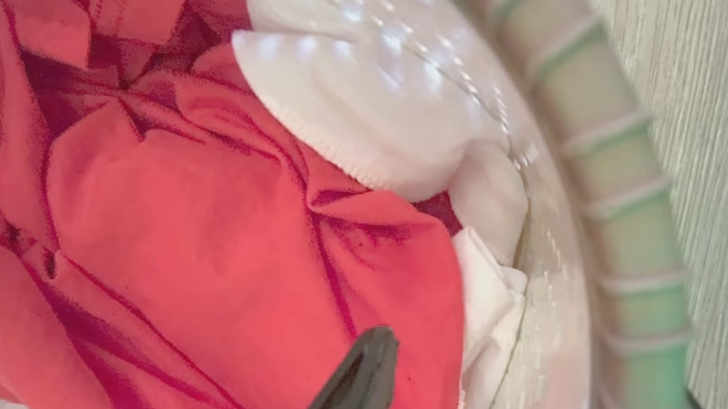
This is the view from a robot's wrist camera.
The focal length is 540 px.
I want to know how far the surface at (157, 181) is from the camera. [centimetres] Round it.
18cm
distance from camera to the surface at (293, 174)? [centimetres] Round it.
18cm
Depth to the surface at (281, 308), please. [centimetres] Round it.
18cm
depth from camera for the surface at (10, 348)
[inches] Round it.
7in
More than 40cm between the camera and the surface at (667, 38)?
no
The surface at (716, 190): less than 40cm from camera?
yes
